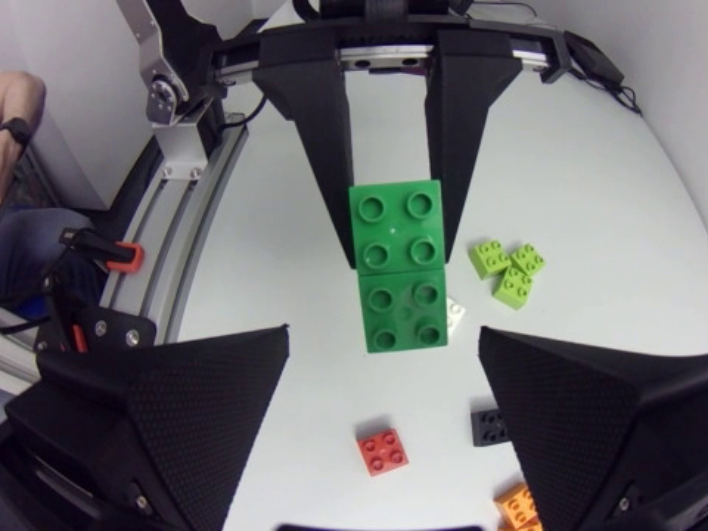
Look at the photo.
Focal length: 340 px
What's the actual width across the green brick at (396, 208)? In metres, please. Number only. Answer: 0.03
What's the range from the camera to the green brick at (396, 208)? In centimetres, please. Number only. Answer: 11
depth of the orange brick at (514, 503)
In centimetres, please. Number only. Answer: 20
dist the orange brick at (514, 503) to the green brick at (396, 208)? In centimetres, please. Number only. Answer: 26
